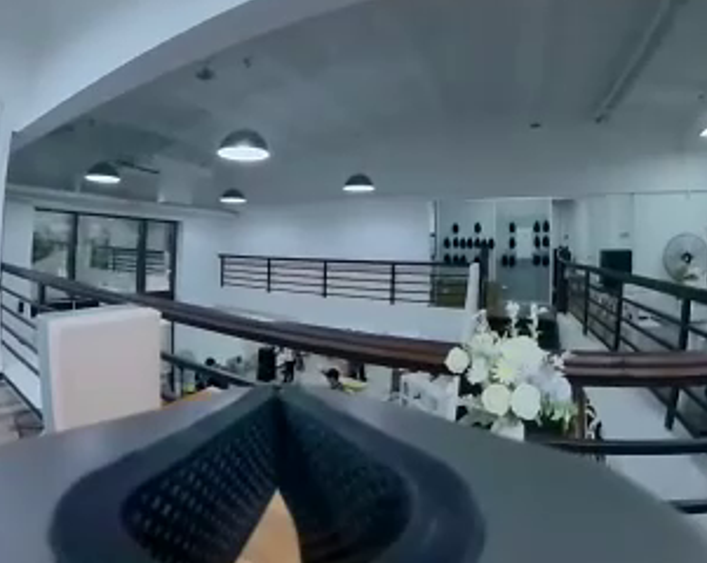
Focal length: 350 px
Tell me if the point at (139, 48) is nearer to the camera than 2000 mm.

yes

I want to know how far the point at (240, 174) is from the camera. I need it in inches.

236.9 in

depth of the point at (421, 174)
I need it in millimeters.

5566 mm

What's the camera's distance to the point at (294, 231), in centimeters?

649.5 cm

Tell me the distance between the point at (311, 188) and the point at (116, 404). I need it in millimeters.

5698 mm

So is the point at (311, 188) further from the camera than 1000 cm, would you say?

no

